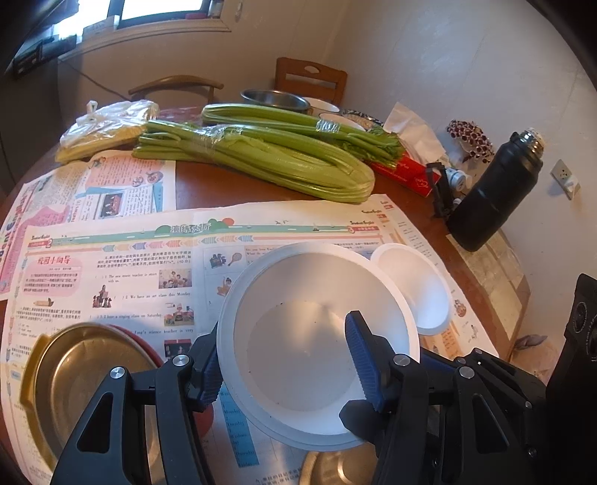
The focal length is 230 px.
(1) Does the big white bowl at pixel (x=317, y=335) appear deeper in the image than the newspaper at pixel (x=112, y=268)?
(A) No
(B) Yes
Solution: (A) No
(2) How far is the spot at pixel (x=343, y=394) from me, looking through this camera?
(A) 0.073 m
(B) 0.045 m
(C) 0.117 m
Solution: (C) 0.117 m
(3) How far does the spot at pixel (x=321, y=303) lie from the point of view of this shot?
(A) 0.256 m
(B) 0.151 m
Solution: (B) 0.151 m
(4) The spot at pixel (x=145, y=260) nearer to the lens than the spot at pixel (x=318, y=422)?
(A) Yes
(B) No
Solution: (B) No
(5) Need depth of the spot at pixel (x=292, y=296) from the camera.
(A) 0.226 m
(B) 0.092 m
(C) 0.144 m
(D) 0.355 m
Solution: (C) 0.144 m
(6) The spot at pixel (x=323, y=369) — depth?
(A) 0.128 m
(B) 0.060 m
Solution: (A) 0.128 m
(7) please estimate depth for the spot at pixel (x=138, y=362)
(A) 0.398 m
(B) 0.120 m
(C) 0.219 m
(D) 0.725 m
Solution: (B) 0.120 m
